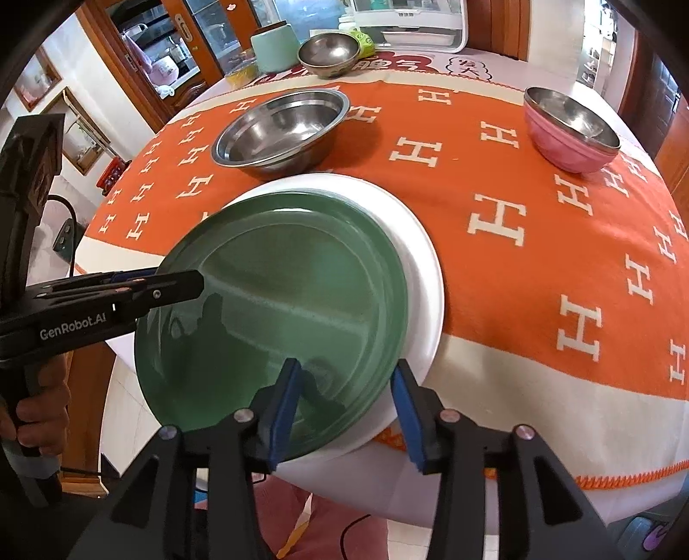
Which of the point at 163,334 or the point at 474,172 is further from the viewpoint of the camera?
the point at 474,172

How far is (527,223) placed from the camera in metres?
0.174

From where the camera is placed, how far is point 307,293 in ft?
0.530

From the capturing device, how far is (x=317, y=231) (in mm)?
177

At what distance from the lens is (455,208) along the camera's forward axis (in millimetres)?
192

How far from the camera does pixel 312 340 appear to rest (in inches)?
5.83

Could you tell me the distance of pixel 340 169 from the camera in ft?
0.771

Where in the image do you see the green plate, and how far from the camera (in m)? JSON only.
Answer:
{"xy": [275, 311], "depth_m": 0.160}

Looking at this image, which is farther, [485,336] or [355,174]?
[355,174]

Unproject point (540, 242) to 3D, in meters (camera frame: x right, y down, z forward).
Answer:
(0.157, -0.044, 0.166)

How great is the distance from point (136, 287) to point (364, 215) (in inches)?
5.56

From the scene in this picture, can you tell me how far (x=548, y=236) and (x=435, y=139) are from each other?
0.153 m

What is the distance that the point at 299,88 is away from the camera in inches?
14.13

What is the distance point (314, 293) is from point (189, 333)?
9.1cm

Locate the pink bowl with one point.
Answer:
(566, 136)

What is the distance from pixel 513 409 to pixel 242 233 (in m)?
0.227

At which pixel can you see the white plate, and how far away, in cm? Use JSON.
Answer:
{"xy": [421, 275], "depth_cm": 15.7}

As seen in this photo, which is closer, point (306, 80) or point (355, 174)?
point (355, 174)

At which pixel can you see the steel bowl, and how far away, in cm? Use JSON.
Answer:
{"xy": [279, 129], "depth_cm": 27.0}

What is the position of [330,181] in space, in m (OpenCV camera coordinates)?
(-0.013, -0.096, 0.203)

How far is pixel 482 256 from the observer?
0.172m
